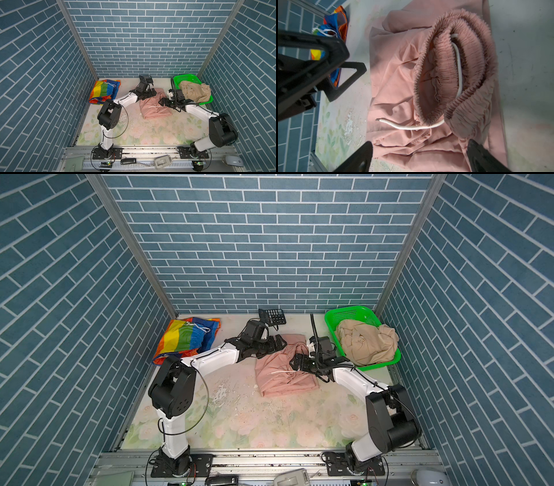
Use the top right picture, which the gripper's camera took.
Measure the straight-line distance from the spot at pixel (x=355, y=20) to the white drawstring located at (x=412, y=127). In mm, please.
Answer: I'd say 446mm.
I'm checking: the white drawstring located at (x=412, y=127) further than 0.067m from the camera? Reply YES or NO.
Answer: YES
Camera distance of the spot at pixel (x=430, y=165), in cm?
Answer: 14.0cm, roughly.
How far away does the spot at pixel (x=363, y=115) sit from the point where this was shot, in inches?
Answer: Close to 12.0in.
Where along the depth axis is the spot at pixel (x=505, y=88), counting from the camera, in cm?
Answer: I'd estimate 13.7cm.
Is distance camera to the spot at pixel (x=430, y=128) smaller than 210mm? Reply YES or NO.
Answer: YES
